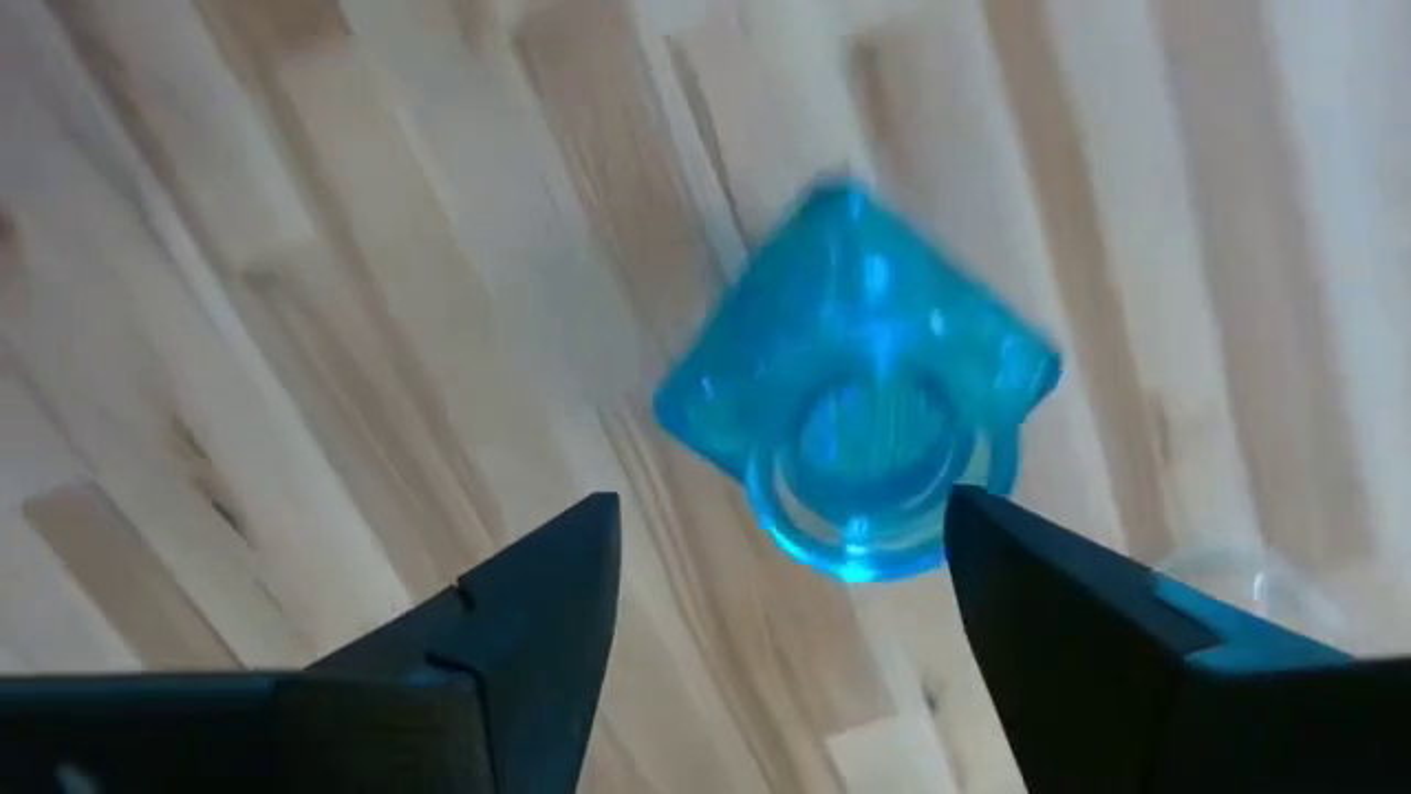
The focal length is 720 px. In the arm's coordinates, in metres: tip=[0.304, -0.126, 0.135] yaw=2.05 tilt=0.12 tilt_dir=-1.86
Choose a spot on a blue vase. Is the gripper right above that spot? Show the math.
Blue vase: pixel (860, 382)
Where the gripper would land: (788, 452)
Offset right in the image ~ 0.014 m
Offset up in the image ~ 0.013 m
Image right, in the arm's axes = (cos(yaw), sin(yaw)) = (cos(2.05), sin(2.05)) = (-0.461, 0.887)
Image up, in the arm's axes = (-sin(yaw), cos(yaw)) = (-0.887, -0.461)
Move = offset right * image right + offset up * image up = 0.014 * (-0.461, 0.887) + 0.013 * (-0.887, -0.461) = (-0.018, 0.006) m
Goal = tip + move = (0.304, -0.126) + (-0.018, 0.006) = (0.286, -0.120) m
Distance to move = sqrt((-0.018)**2 + 0.006**2) = 0.019 m
Lined up (within 0.02 m)? 0.019 < 0.02, so yes
